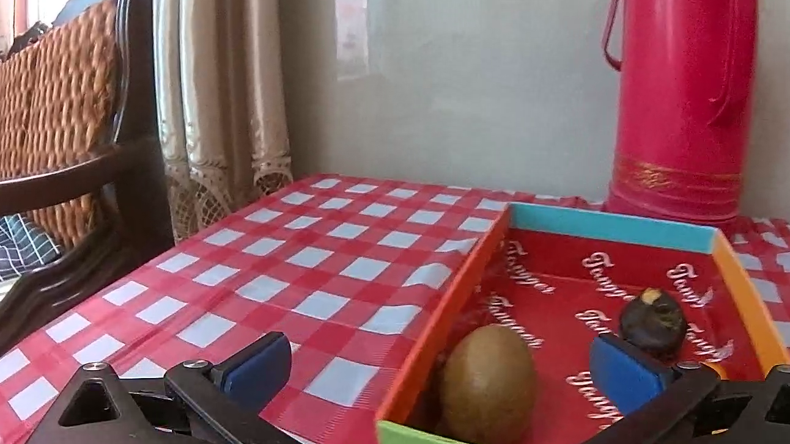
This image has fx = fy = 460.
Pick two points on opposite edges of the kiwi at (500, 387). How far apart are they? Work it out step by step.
Actual span ≈ 4.1 cm
Edge pixels: (441, 376), (536, 394)
Apparent span = sqrt((536 - 441)^2 + (394 - 376)^2) = 97 px
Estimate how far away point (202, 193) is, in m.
0.578
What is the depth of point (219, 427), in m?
0.068
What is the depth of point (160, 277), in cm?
34.1
